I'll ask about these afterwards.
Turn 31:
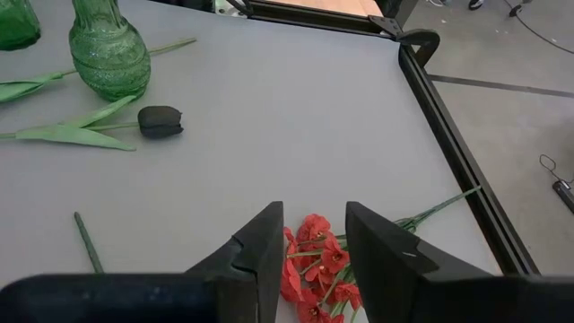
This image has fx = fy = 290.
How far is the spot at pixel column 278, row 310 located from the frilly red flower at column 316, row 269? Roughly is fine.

Close to 5 cm.

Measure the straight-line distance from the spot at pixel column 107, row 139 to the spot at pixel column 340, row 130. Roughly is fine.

Approximately 28 cm.

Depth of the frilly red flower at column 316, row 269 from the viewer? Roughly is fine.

Its depth is about 26 cm.

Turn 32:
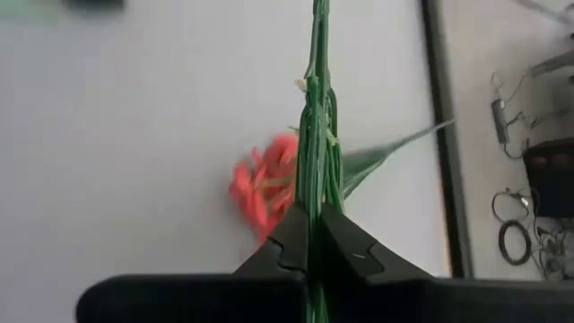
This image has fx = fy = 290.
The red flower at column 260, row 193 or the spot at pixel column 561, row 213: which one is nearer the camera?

The red flower at column 260, row 193, it seems.

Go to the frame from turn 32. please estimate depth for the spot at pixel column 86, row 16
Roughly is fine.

Around 23 cm.

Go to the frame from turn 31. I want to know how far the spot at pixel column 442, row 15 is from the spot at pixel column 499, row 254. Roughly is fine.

Somewhere around 314 cm.

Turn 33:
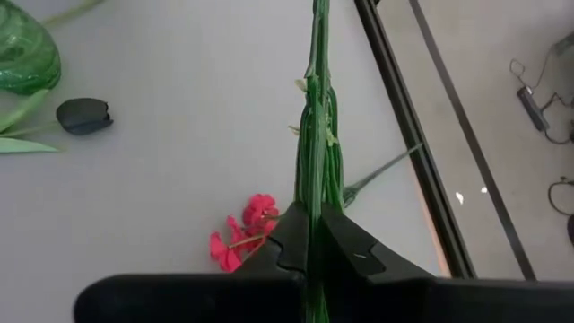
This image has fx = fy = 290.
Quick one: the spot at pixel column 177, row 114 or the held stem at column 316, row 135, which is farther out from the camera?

The spot at pixel column 177, row 114 sits farther back.

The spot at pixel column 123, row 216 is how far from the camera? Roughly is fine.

Close to 29 cm.

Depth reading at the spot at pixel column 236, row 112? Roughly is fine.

It's roughly 36 cm from the lens.

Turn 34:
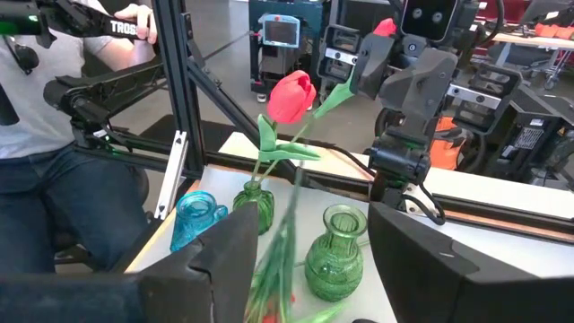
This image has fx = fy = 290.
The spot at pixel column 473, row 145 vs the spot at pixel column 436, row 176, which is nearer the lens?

The nearer one is the spot at pixel column 436, row 176.

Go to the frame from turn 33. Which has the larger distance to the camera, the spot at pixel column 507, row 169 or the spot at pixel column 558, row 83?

The spot at pixel column 558, row 83 is more distant.

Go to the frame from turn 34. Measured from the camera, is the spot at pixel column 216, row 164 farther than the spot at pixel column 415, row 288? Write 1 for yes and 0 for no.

1

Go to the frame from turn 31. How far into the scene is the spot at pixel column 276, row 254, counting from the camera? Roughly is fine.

It's about 8 cm away.

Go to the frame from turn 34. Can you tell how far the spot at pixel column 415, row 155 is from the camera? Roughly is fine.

43 cm, roughly.

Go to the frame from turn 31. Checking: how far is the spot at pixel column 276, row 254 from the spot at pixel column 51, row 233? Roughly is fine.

They're about 27 cm apart.

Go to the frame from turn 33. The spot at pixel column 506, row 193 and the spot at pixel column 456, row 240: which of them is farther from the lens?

The spot at pixel column 506, row 193.

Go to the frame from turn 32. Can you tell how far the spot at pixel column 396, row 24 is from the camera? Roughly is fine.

38 cm.

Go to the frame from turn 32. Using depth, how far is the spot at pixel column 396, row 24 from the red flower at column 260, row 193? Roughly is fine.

Somewhere around 30 cm.

